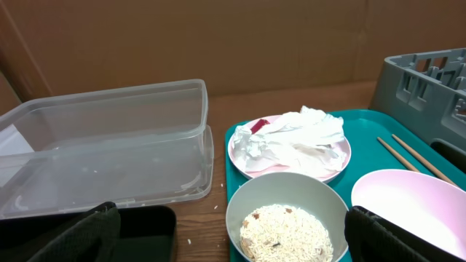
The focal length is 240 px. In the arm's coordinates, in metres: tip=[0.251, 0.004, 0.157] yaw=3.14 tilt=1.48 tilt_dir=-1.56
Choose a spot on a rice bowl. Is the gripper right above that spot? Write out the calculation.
Rice bowl: at (287, 188)
Going straight down, the gripper lands: below the picture
Offset right in the picture ≈ 0.054 m
Offset up in the picture ≈ 0.137 m
Picture right, in the arm's axes = (cos(yaw), sin(yaw)) = (cos(3.14), sin(3.14)) = (-1.000, 0.002)
Picture up, in the arm's axes = (-sin(yaw), cos(yaw)) = (-0.002, -1.000)
Move = offset right * picture right + offset up * picture up = 0.054 * (-1.000, 0.002) + 0.137 * (-0.002, -1.000) = (-0.054, -0.137) m
Target = tip + move = (0.251, 0.004) + (-0.054, -0.137) = (0.197, -0.133) m
Length of the move = sqrt((-0.054)^2 + (-0.137)^2) = 0.147 m
Lined up (within 0.02 m)? 0.147 >= 0.02, so no
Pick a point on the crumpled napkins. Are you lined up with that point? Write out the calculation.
Crumpled napkins: at (294, 138)
Going straight down, the gripper lands: below the picture
Offset right in the picture ≈ 0.084 m
Offset up in the picture ≈ 0.242 m
Picture right, in the arm's axes = (cos(yaw), sin(yaw)) = (cos(3.14), sin(3.14)) = (-1.000, 0.002)
Picture up, in the arm's axes = (-sin(yaw), cos(yaw)) = (-0.002, -1.000)
Move = offset right * picture right + offset up * picture up = 0.084 * (-1.000, 0.002) + 0.242 * (-0.002, -1.000) = (-0.084, -0.242) m
Target = tip + move = (0.251, 0.004) + (-0.084, -0.242) = (0.167, -0.238) m
Length of the move = sqrt((-0.084)^2 + (-0.242)^2) = 0.256 m
Lined up (within 0.02 m)? 0.256 >= 0.02, so no
